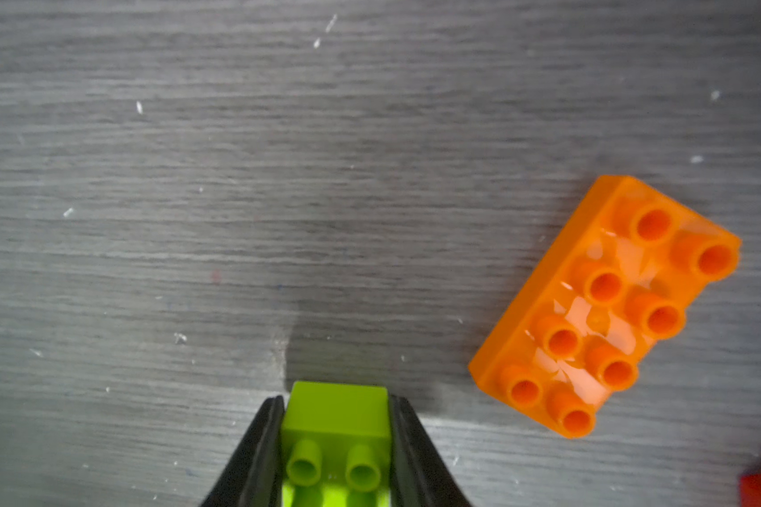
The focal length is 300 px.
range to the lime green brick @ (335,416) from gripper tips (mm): 13
